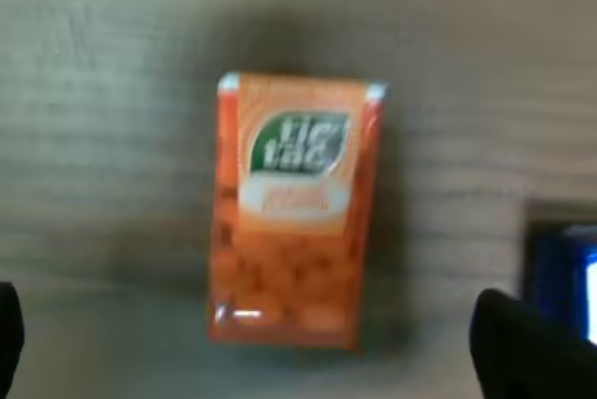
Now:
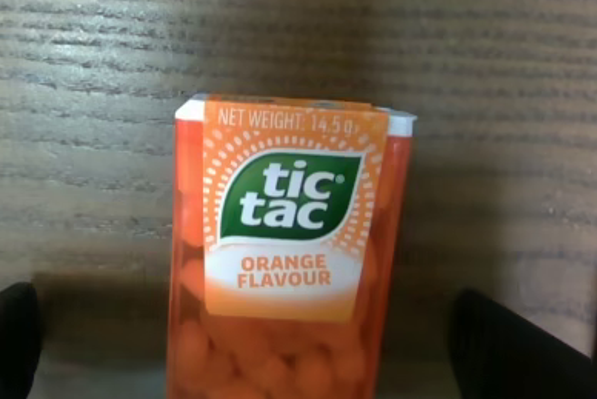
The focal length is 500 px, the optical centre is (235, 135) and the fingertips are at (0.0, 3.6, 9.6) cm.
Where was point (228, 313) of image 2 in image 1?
[256, 229]
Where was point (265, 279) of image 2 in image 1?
[282, 204]
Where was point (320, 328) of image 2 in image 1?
[322, 240]
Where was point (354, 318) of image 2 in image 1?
[345, 233]
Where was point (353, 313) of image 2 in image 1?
[344, 229]
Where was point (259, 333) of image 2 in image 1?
[278, 244]
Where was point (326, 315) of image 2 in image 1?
[326, 230]
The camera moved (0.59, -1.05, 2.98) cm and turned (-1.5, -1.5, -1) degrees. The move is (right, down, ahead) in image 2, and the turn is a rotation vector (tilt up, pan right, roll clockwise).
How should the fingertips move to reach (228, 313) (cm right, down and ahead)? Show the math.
Match in image 1: (256, 229)
Lens distortion: small
Without the rotation = (256, 229) rotated by (1.5, 1.5, 1) degrees = (267, 216)
Shift in y = 216 - 313 = -97 px
Pixels from centre = 216 - 135 = 81 px
Depth = (focal length × move down - pixels from centre × move ahead) / shift = (500 × (-1.05) - 81 × 2.98) / (-97) = (-525 - 241.38) / (-97) = -766.38 / (-97) = 7.9 cm
Right of the camera = (x - centre x) × depth / focal length = (228 - 235) × 7.9 / 500 = -0.1 cm
Down from the camera = (y - centre y) × depth / focal length = (313 - 135) × 7.9 / 500 = 2.8 cm
Offset = (right, down, depth) - fingertips = (-0.1, 2.8, 7.9) - (0.0, 3.6, 9.6) = (-0.1, -0.8, -1.7) cm
Is that point where the fingertips would close? maybe
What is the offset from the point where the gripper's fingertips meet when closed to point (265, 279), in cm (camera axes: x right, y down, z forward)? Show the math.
Match in image 1: (282, 204)
Lens distortion: small
Without the rotation = (282, 204) rotated by (1.5, 1.5, 1) degrees = (294, 192)
Shift in y = 192 - 279 = -87 px
Pixels from centre = 192 - 135 = 57 px
Depth = (focal length × move down - pixels from centre × move ahead) / shift = (500 × (-1.05) - 57 × 2.98) / (-87) = (-525 - 169.86) / (-87) = -694.86 / (-87) = 8.0 cm
Right of the camera = (x - centre x) × depth / focal length = (265 - 235) × 8.0 / 500 = 0.5 cm
Down from the camera = (y - centre y) × depth / focal length = (279 - 135) × 8.0 / 500 = 2.3 cm
Offset = (right, down, depth) - fingertips = (0.5, 2.3, 8.0) - (0.0, 3.6, 9.6) = (0.5, -1.3, -1.6) cm
Is that point where the fingertips would close? no
